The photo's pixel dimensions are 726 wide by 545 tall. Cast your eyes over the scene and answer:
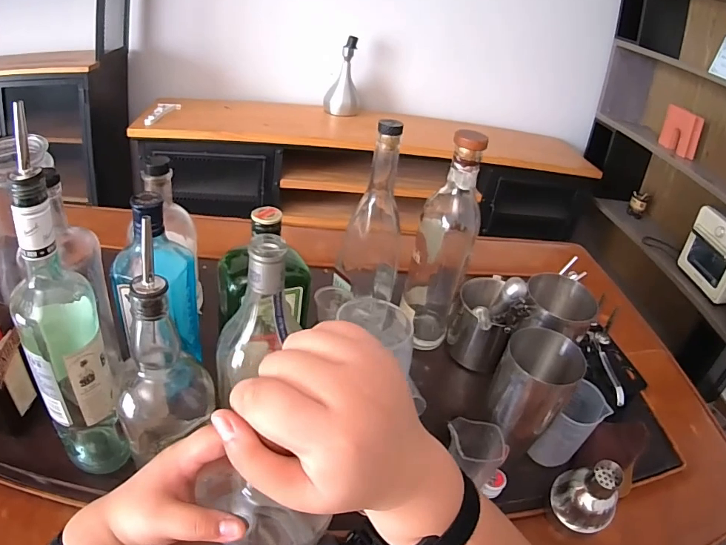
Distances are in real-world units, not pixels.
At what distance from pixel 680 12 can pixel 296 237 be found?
2.021 metres

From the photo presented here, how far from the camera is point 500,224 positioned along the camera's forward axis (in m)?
1.763

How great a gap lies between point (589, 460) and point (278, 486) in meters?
0.456

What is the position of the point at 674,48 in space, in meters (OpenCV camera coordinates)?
(1.470, -0.965, 1.549)

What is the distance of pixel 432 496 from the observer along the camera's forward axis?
0.770ft

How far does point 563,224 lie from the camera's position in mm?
1827

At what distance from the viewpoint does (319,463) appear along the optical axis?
0.608 ft

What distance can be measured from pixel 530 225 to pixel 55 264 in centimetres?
181.0

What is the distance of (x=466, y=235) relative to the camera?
54.5 centimetres

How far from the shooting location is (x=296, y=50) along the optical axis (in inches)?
61.57

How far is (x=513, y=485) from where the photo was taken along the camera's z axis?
46.0 cm

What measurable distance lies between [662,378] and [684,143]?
142.7cm

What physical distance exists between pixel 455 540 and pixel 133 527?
0.643ft

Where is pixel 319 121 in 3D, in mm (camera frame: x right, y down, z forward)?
(-162, -567, 1651)

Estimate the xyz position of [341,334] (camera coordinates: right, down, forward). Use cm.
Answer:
(-1.0, 3.1, 22.6)

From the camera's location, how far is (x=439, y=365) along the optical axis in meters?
0.621

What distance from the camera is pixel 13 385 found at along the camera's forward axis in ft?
1.173
